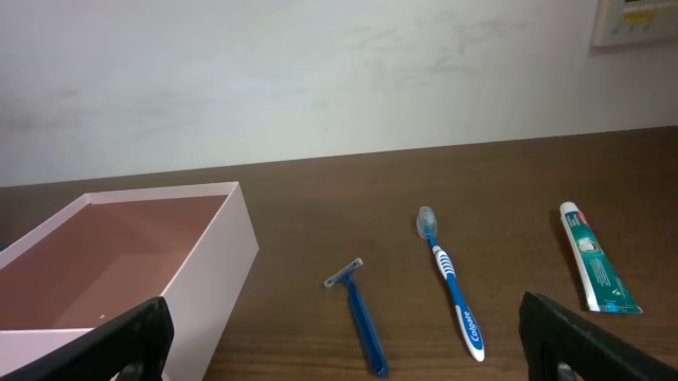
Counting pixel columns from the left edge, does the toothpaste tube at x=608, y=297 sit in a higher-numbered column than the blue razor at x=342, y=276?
Yes.

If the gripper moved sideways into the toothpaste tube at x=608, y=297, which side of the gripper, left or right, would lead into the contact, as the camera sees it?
Right.

